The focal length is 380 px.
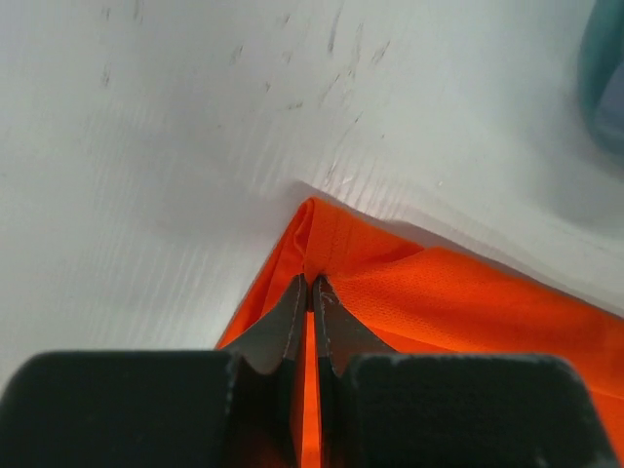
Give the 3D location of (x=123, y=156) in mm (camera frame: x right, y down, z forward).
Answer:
(-75, -33, 149)

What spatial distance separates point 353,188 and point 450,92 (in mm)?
57

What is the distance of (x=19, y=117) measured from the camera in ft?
0.461

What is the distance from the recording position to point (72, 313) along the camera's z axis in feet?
0.544

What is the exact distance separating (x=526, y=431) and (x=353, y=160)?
142mm

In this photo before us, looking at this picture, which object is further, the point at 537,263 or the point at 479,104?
the point at 537,263

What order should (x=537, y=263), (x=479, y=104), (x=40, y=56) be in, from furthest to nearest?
(x=537, y=263) > (x=479, y=104) > (x=40, y=56)

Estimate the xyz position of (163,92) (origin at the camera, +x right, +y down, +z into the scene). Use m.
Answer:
(-0.057, -0.056, 0.144)

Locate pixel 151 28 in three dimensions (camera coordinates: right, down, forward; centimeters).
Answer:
(-5.9, -7.7, 13.7)

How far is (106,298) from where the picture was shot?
0.545ft

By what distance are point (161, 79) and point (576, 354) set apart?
0.238 meters

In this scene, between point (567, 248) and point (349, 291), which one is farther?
point (567, 248)

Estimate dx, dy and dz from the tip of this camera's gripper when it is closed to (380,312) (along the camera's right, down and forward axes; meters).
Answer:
(0.031, 0.014, 0.018)

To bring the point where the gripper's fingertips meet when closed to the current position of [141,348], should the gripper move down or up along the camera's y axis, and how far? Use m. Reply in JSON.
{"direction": "down", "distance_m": 0.033}

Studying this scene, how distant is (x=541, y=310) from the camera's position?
0.188 m

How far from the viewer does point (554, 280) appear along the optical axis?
20.0 centimetres

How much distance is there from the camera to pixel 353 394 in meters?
0.032

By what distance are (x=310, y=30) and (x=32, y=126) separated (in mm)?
111

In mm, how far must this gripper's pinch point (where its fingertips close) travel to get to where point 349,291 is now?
21

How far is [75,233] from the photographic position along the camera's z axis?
0.156 metres

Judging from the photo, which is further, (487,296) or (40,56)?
(487,296)

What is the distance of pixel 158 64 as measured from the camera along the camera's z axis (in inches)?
5.55

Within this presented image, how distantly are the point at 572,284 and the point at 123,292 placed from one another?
225mm

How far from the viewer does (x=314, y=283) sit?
13.6cm

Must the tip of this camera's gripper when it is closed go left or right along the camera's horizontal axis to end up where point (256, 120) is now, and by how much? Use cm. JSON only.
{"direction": "left", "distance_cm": 2.1}

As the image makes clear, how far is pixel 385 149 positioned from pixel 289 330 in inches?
3.98

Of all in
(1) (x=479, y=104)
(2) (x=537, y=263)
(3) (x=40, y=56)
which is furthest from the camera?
(2) (x=537, y=263)
